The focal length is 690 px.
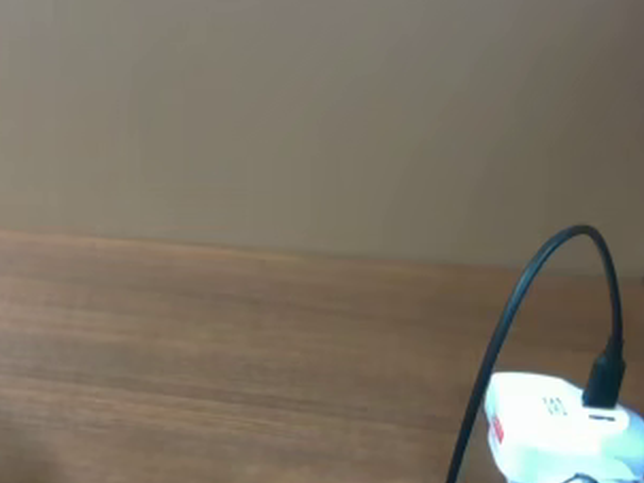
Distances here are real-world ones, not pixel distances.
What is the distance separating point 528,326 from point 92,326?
0.336 m

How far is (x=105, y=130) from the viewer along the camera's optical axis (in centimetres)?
60.2

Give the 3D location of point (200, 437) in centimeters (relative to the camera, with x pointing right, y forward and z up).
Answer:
(-7.1, 39.1, -11.4)

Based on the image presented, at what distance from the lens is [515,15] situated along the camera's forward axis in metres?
0.577

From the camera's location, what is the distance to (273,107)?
0.599m

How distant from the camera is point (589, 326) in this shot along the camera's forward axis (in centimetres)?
57.5

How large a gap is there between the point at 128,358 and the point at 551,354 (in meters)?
0.306

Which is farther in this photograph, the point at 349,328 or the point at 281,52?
the point at 281,52

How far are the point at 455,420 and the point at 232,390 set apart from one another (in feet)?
0.459

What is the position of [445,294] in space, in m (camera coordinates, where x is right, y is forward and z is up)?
(0.101, 0.600, -0.045)

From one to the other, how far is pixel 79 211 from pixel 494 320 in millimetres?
380

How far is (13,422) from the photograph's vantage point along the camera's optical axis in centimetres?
38.1

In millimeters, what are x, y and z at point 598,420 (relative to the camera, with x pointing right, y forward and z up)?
(133, 355, -88)

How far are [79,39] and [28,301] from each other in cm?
22.8

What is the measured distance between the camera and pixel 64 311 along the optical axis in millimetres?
504

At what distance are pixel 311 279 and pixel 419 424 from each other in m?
0.201

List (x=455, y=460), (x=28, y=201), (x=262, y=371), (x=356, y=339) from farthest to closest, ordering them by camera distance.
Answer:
(x=28, y=201) > (x=356, y=339) > (x=262, y=371) > (x=455, y=460)

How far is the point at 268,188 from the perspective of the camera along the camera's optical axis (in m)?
0.627

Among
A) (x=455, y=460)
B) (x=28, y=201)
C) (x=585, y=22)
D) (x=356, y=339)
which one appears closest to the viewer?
(x=455, y=460)

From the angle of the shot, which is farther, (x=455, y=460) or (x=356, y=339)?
(x=356, y=339)

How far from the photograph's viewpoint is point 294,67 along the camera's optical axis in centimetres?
58.6

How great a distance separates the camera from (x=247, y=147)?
61.2cm

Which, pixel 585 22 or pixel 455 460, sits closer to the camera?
pixel 455 460
